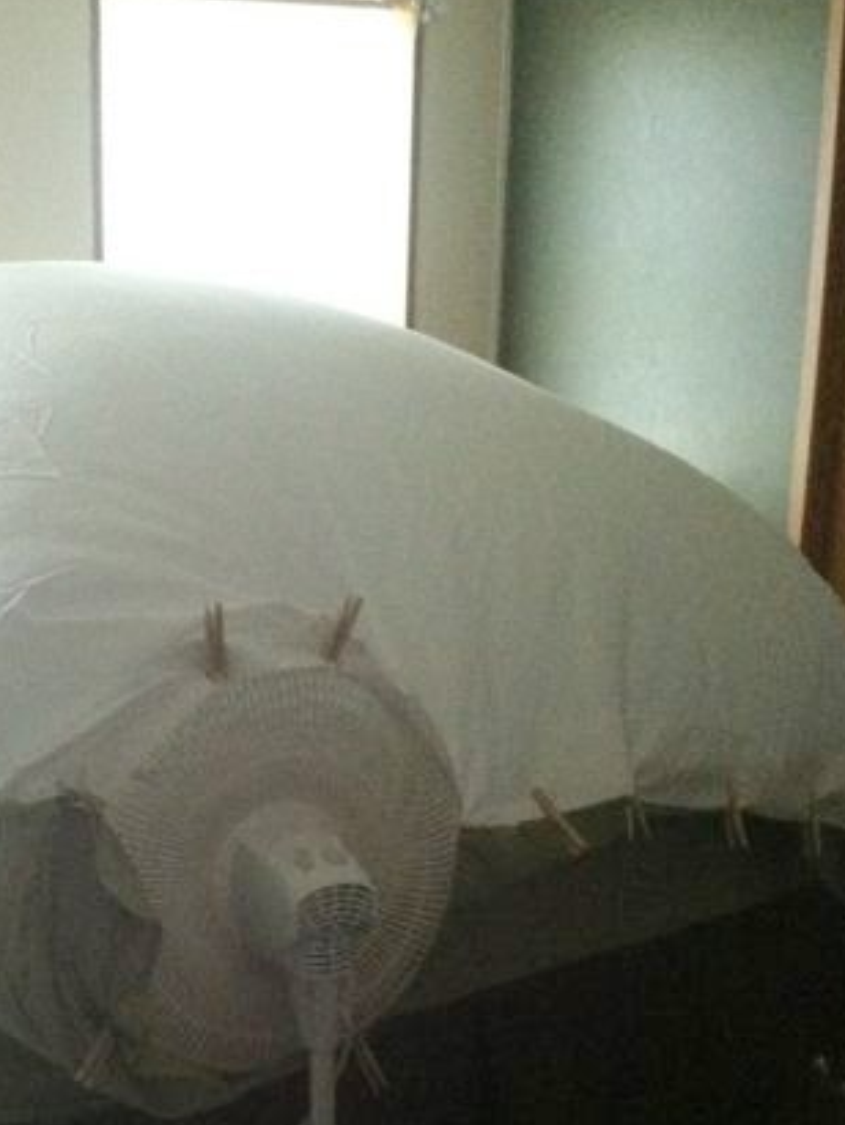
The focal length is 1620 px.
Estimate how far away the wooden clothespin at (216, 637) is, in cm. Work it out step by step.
Edges: (214, 606), (217, 680)
Actual size ≈ 5.6 cm
Size in pixels = √((217 − 214)² + (680 − 606)²) = 74 px
Distance = focal length × actual size ÷ size in pixels = 1620 × 5.6 ÷ 74 = 122.6 cm
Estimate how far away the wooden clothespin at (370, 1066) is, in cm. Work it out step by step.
Edges: (356, 1039), (384, 1093)
Actual size ≈ 5.6 cm
Size in pixels = √((384 − 356)² + (1093 − 1039)²) = 61 px
Distance = focal length × actual size ÷ size in pixels = 1620 × 5.6 ÷ 61 = 148.7 cm
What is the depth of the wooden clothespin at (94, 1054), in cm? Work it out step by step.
Edges: (108, 1027), (84, 1089)
Actual size ≈ 5.3 cm
Size in pixels = √((108 − 84)² + (1089 − 1027)²) = 66 px
Distance = focal length × actual size ÷ size in pixels = 1620 × 5.3 ÷ 66 = 130.1 cm
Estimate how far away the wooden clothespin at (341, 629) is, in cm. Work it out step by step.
Edges: (357, 596), (330, 663)
Actual size ≈ 5.6 cm
Size in pixels = √((357 − 330)² + (663 − 596)²) = 72 px
Distance = focal length × actual size ÷ size in pixels = 1620 × 5.6 ÷ 72 = 126.0 cm
